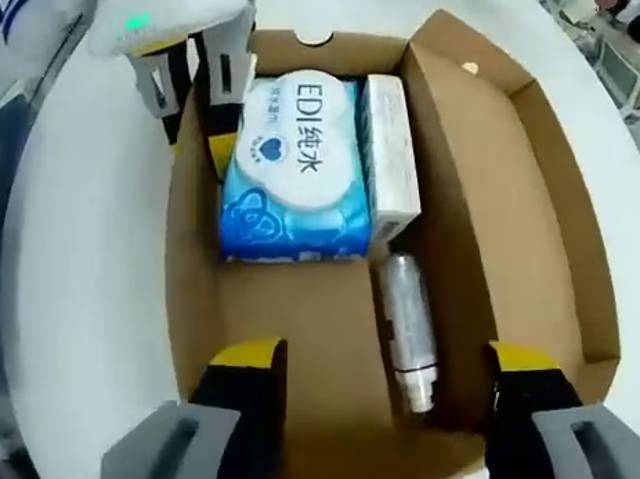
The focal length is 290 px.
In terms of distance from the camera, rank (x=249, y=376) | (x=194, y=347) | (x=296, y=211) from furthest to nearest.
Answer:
1. (x=296, y=211)
2. (x=194, y=347)
3. (x=249, y=376)

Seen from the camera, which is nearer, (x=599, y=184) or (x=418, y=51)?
(x=418, y=51)

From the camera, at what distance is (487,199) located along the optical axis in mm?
150

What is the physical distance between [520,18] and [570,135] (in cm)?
40.7

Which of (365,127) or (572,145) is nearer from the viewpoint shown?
(365,127)

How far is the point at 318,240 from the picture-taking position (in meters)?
0.170

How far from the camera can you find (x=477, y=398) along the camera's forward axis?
0.433 ft

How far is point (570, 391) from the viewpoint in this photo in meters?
0.059

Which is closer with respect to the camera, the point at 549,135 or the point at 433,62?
the point at 433,62

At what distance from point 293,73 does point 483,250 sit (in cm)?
17.4

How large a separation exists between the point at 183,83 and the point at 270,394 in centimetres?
16.8

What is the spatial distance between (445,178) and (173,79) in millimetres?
175

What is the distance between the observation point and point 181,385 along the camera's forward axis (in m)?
0.103

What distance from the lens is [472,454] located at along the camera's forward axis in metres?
0.111

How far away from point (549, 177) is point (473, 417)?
218mm

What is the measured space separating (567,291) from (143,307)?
13.37 inches

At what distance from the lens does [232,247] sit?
0.169 m

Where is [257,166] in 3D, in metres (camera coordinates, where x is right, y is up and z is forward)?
(-0.037, 0.042, 0.164)

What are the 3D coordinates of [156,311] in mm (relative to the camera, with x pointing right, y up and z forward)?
(-126, -56, 193)

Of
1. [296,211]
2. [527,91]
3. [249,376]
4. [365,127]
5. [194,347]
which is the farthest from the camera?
[527,91]

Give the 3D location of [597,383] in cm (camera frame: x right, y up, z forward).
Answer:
(20.0, -12.0, 12.3)

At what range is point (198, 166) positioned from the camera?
0.549 ft

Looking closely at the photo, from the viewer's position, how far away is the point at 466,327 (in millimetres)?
144
